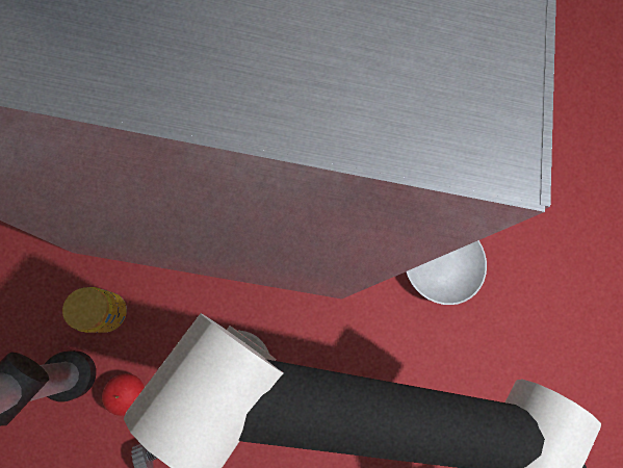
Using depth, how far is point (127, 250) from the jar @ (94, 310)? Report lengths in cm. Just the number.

11.6

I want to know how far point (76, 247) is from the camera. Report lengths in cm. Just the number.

71.2

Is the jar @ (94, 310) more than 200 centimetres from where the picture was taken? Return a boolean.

False

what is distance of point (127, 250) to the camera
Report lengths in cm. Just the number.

65.5

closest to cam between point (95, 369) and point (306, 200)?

point (306, 200)

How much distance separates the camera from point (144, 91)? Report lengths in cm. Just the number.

23.4

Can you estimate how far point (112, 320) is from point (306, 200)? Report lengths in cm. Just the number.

56.0

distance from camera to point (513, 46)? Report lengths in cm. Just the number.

26.8

